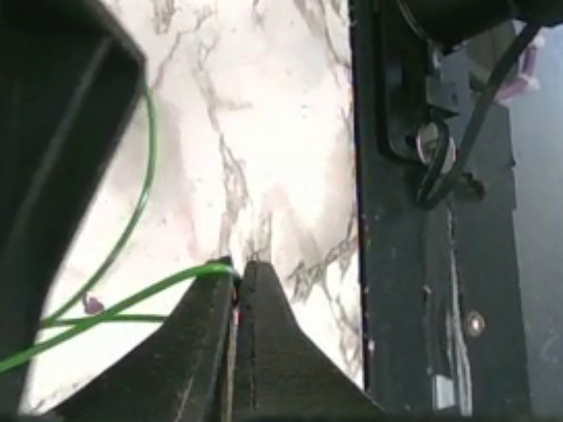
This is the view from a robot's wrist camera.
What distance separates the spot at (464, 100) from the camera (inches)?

~18.3 inches

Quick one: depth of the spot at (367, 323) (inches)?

~15.5 inches

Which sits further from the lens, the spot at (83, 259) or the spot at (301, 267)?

the spot at (301, 267)

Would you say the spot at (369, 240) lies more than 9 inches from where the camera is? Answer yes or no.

yes

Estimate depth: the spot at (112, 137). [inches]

~6.4 inches

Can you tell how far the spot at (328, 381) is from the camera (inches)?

~3.5 inches

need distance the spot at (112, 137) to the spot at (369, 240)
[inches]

~10.1 inches

